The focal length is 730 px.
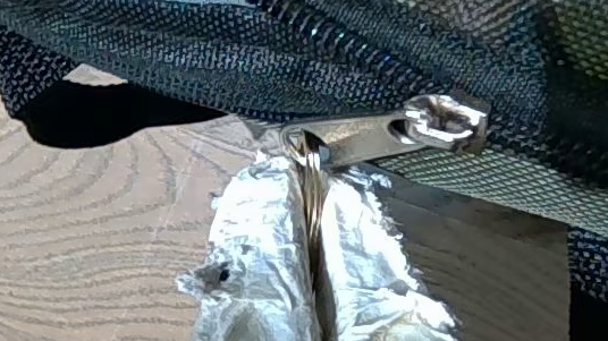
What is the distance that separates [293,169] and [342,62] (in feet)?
0.057

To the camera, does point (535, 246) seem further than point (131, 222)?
No

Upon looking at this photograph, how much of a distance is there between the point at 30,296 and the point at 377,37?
0.310m

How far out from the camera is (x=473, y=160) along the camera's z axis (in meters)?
0.106

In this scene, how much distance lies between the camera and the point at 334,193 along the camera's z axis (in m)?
0.108

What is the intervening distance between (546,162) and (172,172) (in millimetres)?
235

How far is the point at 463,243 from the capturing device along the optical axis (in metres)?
0.273

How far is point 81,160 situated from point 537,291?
21.0 centimetres

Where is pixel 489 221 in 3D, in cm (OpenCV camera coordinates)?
(6.7, 1.9, 26.9)

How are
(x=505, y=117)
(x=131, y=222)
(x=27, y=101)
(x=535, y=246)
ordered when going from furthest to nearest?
(x=131, y=222) → (x=535, y=246) → (x=27, y=101) → (x=505, y=117)

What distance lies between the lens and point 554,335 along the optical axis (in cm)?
26.4

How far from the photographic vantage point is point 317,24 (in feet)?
0.348

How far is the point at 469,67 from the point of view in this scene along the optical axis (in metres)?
0.104

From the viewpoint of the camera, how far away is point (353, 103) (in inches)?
4.42

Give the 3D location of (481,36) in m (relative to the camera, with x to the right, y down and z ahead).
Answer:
(0.024, -0.018, 0.103)

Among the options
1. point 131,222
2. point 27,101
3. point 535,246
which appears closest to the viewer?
point 27,101

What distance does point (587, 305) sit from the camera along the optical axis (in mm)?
142

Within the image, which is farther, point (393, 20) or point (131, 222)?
point (131, 222)

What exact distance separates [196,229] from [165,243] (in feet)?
0.062

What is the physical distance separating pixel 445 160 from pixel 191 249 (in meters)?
0.227

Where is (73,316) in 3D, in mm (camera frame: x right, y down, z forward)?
(-116, 74, 353)

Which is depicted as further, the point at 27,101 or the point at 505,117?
the point at 27,101

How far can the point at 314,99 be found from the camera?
0.116m
